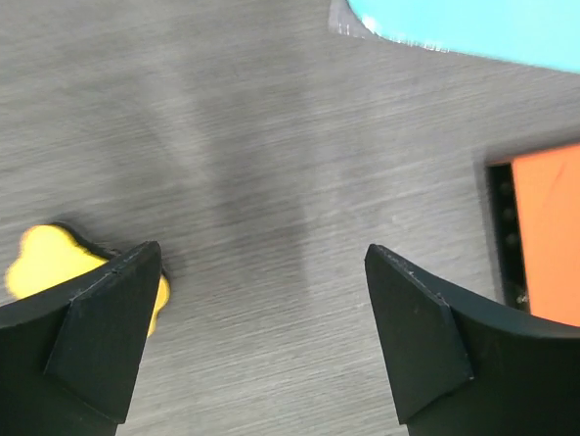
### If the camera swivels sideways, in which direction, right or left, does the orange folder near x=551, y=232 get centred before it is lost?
right

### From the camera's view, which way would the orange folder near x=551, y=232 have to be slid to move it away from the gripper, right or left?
right

